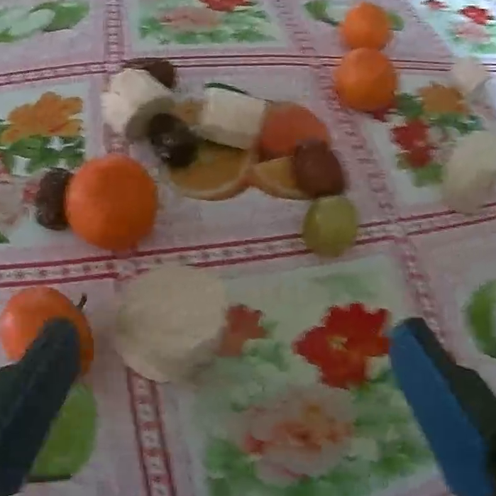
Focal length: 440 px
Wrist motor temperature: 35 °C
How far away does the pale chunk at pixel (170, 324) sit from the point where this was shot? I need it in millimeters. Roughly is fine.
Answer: 126 millimetres
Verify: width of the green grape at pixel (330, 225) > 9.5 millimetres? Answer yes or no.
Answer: Yes
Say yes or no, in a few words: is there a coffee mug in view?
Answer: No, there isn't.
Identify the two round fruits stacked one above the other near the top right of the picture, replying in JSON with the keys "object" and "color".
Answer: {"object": "round citrus-like fruits", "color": "orange"}
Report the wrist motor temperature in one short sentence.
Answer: The wrist motor temperature is 35 °C.
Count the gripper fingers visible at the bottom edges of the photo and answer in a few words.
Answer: Two fingers
